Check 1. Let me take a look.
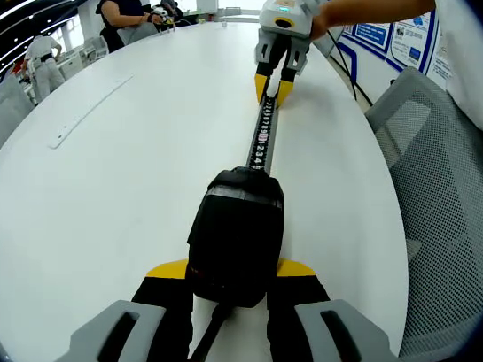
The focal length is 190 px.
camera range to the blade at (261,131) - 23.7 centimeters
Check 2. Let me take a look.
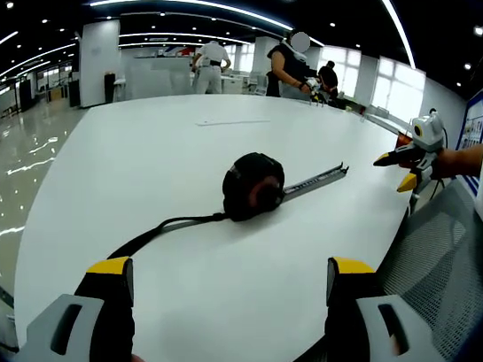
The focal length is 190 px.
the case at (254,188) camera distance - 22.7 centimeters
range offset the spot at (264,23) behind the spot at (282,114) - 305.4 centimeters
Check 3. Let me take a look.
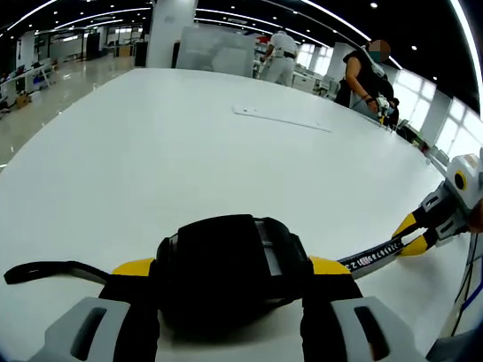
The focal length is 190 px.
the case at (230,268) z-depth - 6.9 centimeters
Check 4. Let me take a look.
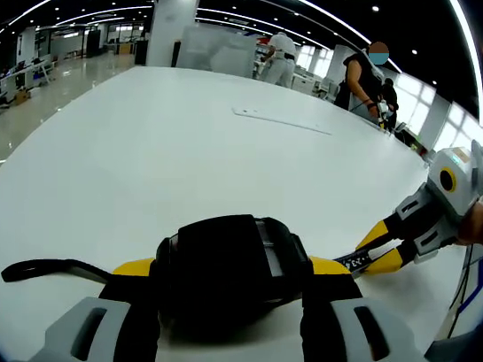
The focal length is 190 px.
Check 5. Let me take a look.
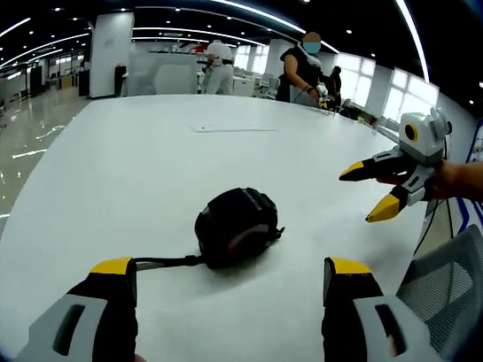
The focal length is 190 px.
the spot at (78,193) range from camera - 22.9 centimeters
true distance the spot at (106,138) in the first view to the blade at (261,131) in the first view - 24.7 centimeters
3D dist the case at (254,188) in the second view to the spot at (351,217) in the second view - 19.9 centimeters
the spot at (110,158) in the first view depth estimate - 21.5 centimeters
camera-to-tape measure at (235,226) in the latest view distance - 16.1 centimeters
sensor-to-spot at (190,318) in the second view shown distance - 13.7 centimeters
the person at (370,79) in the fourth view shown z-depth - 108.9 centimeters
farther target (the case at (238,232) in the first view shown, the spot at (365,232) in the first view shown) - The spot at (365,232) in the first view shown
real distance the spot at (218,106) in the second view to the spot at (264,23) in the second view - 524.4 centimeters
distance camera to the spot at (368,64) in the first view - 176.5 centimeters
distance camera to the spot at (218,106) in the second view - 84.1 centimeters
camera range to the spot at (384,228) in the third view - 23.1 centimeters
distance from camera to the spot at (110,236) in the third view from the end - 13.7 centimeters
